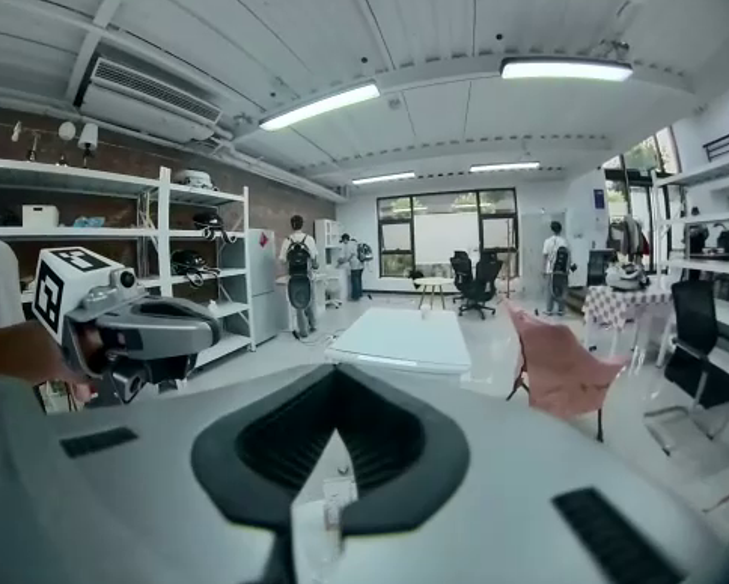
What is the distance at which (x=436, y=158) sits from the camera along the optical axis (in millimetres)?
3098

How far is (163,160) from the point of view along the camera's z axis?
1.563m

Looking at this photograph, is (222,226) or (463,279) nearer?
(222,226)

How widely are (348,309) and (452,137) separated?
3345mm

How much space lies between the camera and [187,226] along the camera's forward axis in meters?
1.996

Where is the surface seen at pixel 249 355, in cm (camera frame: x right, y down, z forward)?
(-127.0, 75.6, 234.4)

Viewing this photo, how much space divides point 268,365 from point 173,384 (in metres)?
0.940

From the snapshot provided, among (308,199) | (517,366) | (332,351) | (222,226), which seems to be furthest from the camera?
(308,199)

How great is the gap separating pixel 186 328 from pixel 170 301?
0.188ft

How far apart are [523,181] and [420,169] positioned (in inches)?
92.59

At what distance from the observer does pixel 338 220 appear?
18.162 ft

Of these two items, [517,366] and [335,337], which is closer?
[517,366]

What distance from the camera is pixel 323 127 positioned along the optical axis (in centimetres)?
230.4

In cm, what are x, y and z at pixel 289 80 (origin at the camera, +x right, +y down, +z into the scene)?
(-62.1, -185.0, 138.6)

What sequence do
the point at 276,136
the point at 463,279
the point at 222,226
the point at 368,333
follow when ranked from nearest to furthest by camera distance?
1. the point at 368,333
2. the point at 222,226
3. the point at 276,136
4. the point at 463,279

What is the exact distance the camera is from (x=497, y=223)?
15.039 ft

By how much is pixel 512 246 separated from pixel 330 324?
13.831ft

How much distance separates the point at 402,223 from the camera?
16.835ft

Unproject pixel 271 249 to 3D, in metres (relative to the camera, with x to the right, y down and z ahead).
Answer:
(-1.160, -0.521, 2.635)

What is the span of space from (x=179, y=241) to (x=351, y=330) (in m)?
2.173

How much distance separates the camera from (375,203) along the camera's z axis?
16.970 ft

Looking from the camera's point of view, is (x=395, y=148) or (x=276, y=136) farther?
(x=395, y=148)

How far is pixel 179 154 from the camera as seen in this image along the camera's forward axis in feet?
5.660
